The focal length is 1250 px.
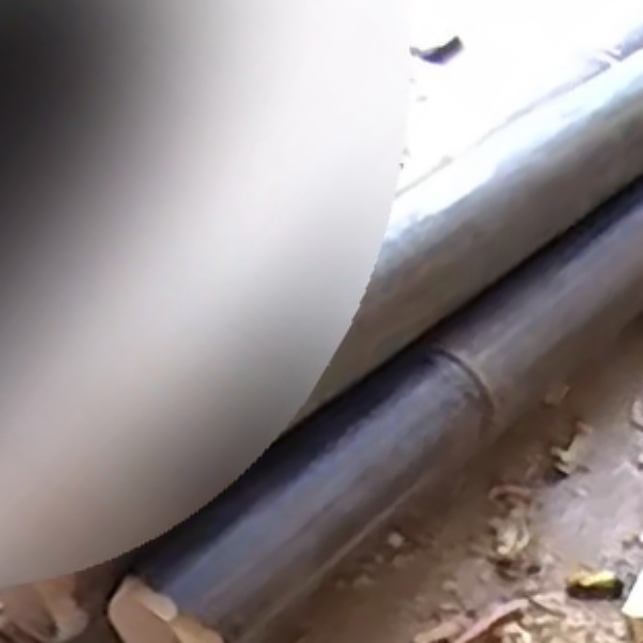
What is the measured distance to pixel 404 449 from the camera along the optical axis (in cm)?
58.5

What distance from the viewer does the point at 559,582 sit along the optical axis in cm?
61.2

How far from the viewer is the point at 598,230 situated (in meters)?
0.687

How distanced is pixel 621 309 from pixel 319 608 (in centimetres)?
25.3

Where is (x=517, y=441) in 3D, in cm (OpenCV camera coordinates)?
(10.9, 6.6, 68.2)

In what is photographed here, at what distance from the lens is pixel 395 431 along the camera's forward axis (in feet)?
1.956

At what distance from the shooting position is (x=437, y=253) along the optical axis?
61.5 cm

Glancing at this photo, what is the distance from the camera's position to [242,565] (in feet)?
1.794

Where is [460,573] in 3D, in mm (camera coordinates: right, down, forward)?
(70, 128, 622)

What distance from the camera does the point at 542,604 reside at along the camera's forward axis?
1.976 ft

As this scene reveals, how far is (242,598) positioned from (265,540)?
0.088ft

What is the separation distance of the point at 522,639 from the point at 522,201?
22.9 centimetres

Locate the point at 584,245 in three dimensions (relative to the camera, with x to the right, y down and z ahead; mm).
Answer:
(145, -42, 683)

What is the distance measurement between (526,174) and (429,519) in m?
0.189

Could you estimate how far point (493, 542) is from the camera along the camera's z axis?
2.075 feet

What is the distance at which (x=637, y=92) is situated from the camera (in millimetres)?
724
